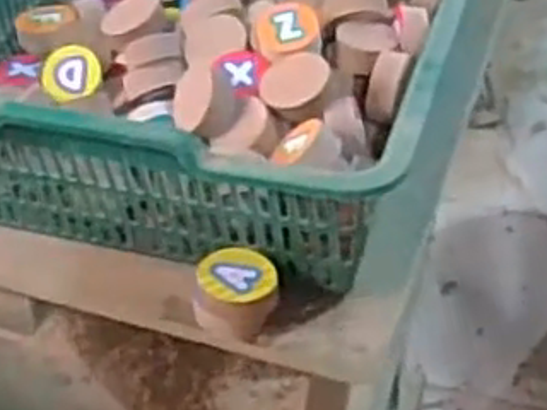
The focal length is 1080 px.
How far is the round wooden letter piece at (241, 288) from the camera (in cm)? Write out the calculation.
Edges: (236, 247), (236, 339)
Physical size ≈ 3.6 cm
Apparent size = 339 - 247 = 92 px
Distance from the camera = focal length * physical size / apparent size = 1080 * 3.6 / 92 = 42.3 cm
